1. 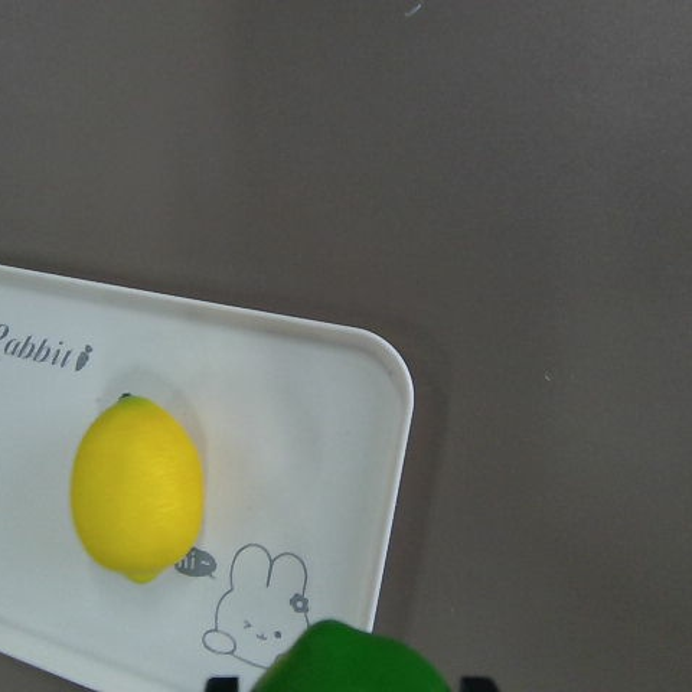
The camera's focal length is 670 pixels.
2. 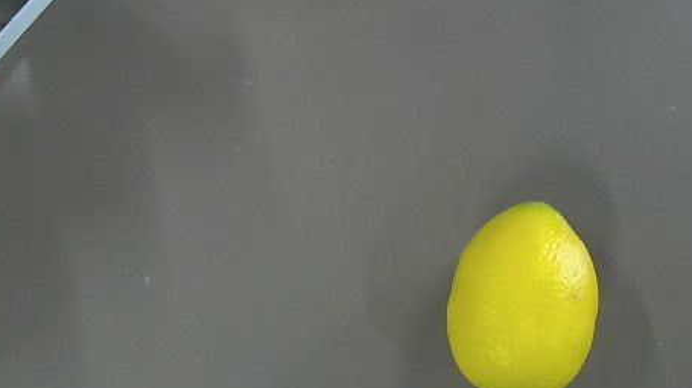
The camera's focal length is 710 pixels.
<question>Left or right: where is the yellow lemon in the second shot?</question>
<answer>right</answer>
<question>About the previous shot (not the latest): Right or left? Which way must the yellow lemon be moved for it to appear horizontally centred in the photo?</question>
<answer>right</answer>
